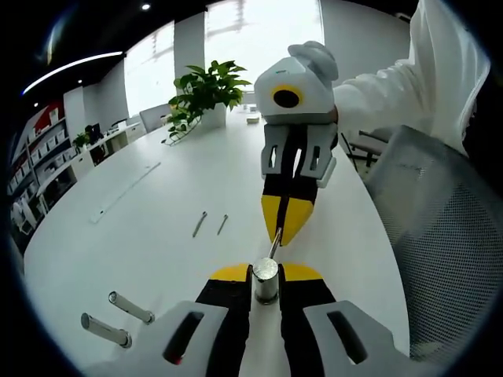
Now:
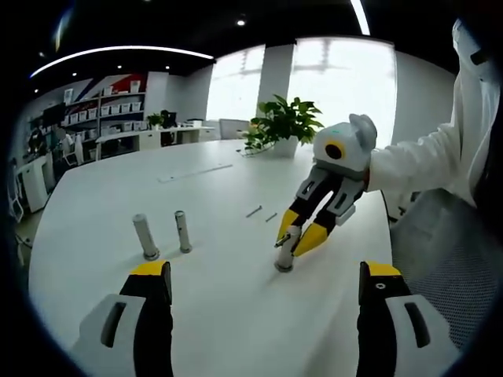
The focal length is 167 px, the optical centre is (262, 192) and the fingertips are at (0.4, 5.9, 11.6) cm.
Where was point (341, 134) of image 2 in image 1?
[290, 73]
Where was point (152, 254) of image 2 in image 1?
[124, 342]
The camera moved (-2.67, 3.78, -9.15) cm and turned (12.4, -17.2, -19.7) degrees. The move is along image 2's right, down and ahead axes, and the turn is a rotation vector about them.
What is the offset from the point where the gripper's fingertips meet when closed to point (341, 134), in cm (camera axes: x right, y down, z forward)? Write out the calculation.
Same point in image 1: (290, 73)
Lens distortion: too large to triangulate
Depth by eye ≈ 17.4 cm
Right of the camera ≈ 9.3 cm
Down from the camera ≈ -6.8 cm
Offset = (right, down, depth) - fingertips = (9.3, -6.8, 17.4) - (0.4, 5.9, 11.6) = (8.9, -12.7, 5.8) cm
Between the fingers? no
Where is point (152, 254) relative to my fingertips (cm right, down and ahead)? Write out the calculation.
Same point in image 1: (124, 342)
Lens distortion: too large to triangulate
Depth by eye ≈ 18.2 cm
Right of the camera ≈ -15.3 cm
Down from the camera ≈ 8.6 cm
Offset = (right, down, depth) - fingertips = (-15.3, 8.6, 18.2) - (0.4, 5.9, 11.6) = (-15.7, 2.7, 6.6) cm
Between the fingers? no
